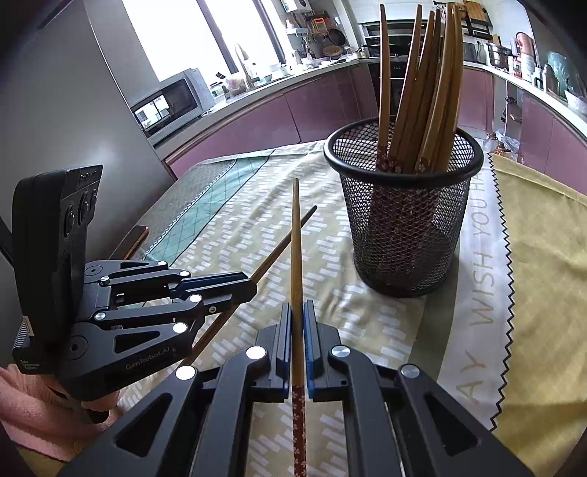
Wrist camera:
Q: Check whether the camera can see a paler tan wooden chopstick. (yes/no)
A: yes
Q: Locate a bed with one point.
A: not in view
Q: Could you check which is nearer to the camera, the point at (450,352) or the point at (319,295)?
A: point at (450,352)
